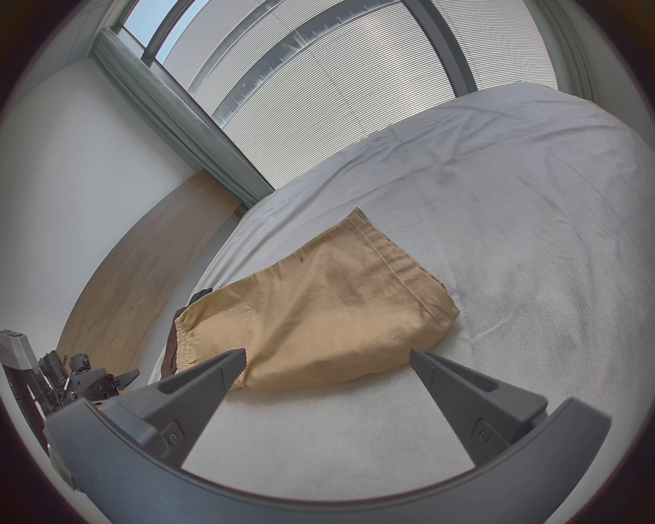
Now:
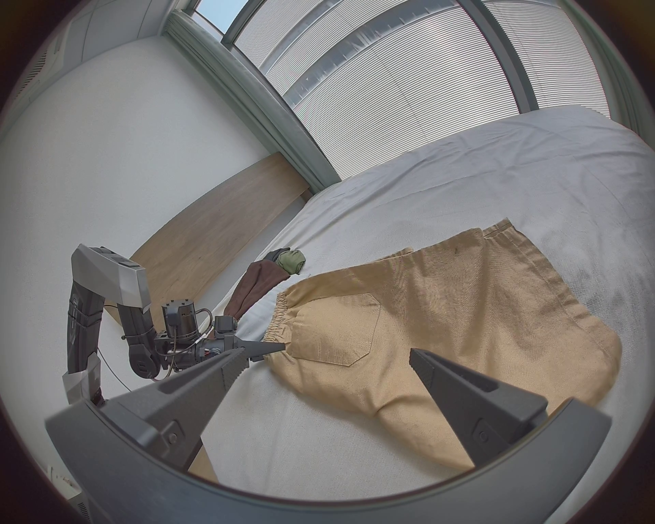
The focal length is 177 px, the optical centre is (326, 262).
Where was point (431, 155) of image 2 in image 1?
[359, 154]
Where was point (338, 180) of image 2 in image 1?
[270, 192]
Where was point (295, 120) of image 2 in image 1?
[218, 133]
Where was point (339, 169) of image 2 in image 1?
[272, 179]
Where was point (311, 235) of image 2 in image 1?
[234, 267]
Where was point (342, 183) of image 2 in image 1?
[273, 195]
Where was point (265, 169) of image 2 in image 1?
[190, 192]
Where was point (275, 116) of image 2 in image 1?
[195, 132]
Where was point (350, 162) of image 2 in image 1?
[285, 170]
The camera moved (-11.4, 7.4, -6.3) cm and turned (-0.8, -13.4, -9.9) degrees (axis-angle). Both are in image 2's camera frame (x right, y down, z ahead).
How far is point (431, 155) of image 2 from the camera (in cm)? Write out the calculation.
Match in image 1: (359, 154)
Lens distortion: too large to triangulate
Depth: about 60.5 cm
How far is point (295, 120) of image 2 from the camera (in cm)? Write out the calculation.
Match in image 1: (218, 133)
Lens distortion: too large to triangulate
Depth: about 106.5 cm
